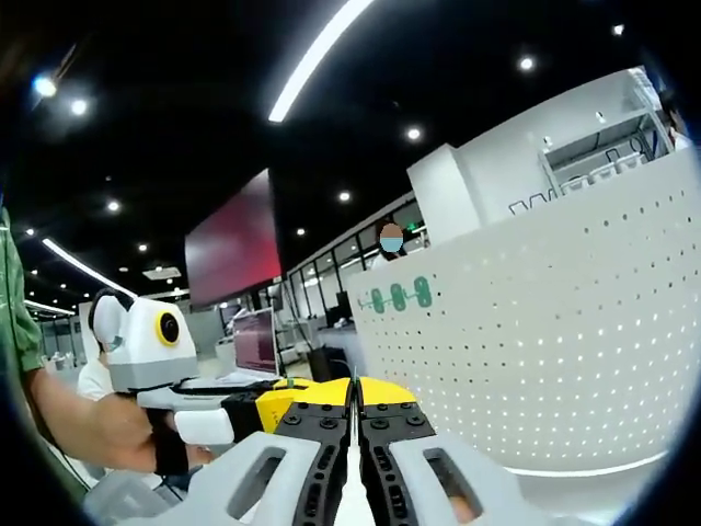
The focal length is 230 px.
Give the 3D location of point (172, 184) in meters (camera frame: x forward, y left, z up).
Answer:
(2.078, 2.278, 1.084)

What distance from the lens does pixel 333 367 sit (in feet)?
8.140

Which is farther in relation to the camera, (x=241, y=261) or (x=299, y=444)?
(x=241, y=261)

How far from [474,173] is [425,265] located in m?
2.750

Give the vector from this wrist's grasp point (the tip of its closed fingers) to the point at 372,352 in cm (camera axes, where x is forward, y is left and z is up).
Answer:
(30.2, -2.5, -10.2)

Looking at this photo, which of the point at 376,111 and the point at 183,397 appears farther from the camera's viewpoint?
the point at 376,111

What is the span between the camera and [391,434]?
5.8cm

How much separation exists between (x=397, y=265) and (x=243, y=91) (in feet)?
7.182

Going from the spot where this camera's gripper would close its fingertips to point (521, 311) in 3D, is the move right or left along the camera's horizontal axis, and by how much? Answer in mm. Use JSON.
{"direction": "right", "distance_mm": 172}

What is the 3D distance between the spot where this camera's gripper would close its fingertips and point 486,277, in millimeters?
184

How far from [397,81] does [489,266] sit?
2490 mm

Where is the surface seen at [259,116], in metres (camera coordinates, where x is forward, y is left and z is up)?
(1.787, 0.952, 1.541)

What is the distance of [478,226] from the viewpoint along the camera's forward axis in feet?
7.274

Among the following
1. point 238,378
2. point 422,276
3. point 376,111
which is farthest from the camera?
point 376,111

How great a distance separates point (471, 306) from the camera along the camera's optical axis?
0.840ft

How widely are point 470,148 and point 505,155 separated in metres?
0.490

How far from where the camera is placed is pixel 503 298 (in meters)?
0.220

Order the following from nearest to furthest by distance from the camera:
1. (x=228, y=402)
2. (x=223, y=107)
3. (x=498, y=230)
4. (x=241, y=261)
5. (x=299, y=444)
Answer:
1. (x=299, y=444)
2. (x=228, y=402)
3. (x=498, y=230)
4. (x=241, y=261)
5. (x=223, y=107)

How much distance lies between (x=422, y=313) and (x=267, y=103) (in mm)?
2335

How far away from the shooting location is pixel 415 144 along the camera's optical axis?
2.828 m

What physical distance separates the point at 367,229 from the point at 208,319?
4.490 m

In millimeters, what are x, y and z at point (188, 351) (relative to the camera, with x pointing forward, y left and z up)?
(143, 133, -64)

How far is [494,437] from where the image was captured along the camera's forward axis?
8.72 inches

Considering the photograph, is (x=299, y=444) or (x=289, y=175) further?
(x=289, y=175)

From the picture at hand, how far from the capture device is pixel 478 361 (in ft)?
0.825

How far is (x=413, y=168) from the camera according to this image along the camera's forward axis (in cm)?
279.1

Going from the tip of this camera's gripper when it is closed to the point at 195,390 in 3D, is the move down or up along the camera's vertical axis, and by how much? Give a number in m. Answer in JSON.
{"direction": "down", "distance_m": 0.030}
